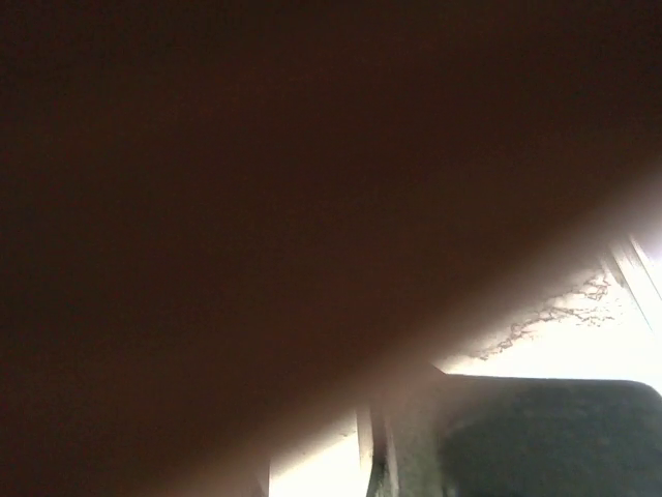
Range to the spot at (423,481) in centimetres? Just the number. Answer: 2.9
Depth reading at the spot at (628,283) in centimetres? Just the number. Answer: 33.8
Depth check: which is nearer the camera, the spot at (577,372) or the spot at (603,402)? Answer: spot at (603,402)
Tell me the distance from the camera to the spot at (590,314). (Unit: centimetres) Just the number. Answer: 33.3
Could you estimate how far the spot at (418,420) is from the camera in centimetres? Just the number. Answer: 3.3
The spot at (467,458) and the spot at (590,314): distance in centimetres? Just the number. Answer: 36.6
